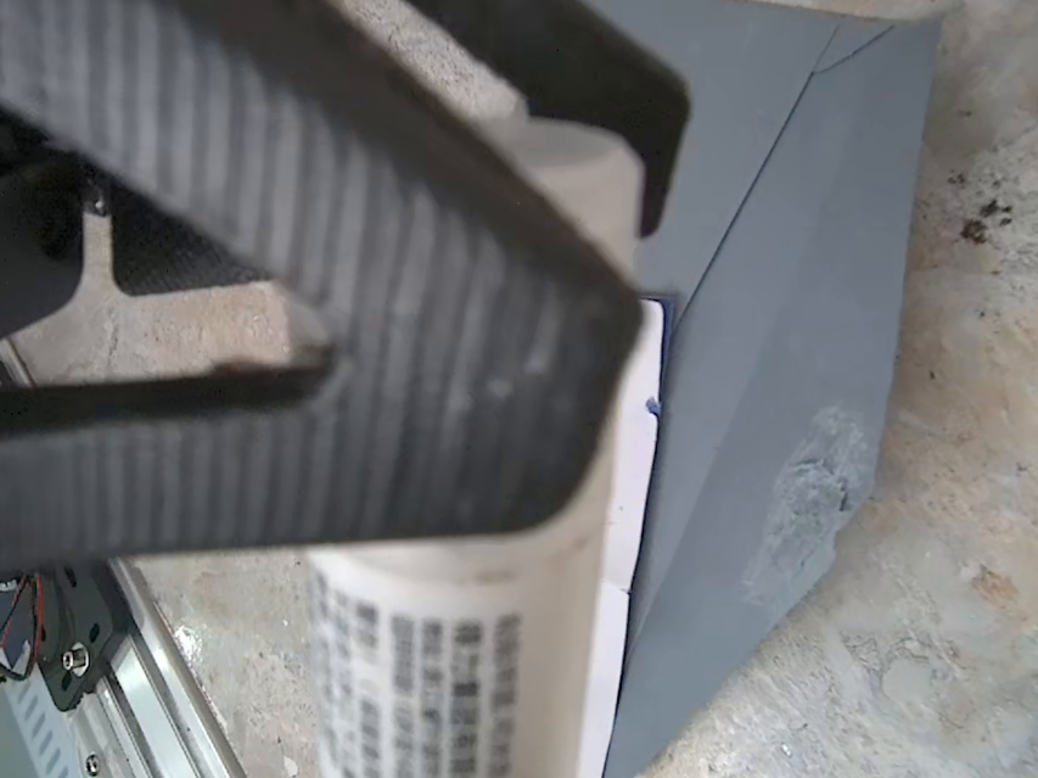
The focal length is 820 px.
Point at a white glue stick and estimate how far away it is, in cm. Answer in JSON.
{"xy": [405, 756], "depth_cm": 6.7}
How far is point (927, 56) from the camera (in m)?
0.218
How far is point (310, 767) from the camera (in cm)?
33.5
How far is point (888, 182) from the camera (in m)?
0.222
